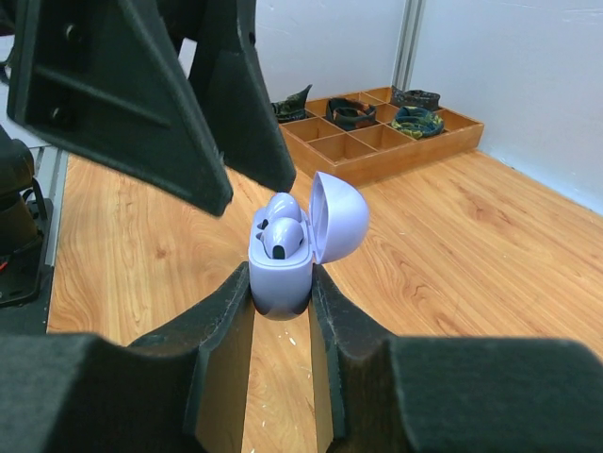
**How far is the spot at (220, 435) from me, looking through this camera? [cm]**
8.0 centimeters.

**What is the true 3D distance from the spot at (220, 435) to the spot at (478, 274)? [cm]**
40.9 centimeters.

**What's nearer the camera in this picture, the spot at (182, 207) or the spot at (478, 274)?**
The spot at (478, 274).

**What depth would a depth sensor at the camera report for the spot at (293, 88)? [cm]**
78.1 centimeters.

